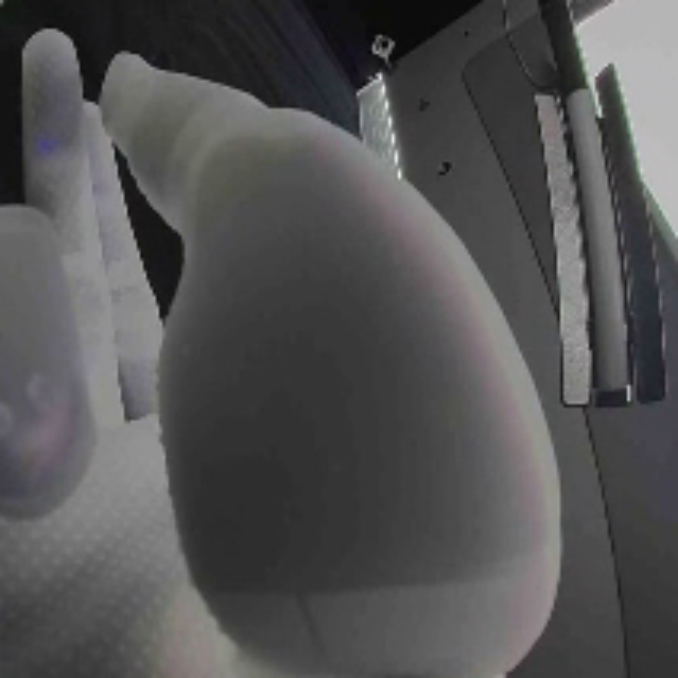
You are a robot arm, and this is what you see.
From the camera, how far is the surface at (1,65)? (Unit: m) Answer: 0.524
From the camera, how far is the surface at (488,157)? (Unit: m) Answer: 2.023
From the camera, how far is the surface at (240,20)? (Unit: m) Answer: 1.518
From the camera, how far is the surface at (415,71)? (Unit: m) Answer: 2.650
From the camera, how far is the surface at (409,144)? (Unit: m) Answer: 2.405
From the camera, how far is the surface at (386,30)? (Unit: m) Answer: 2.679
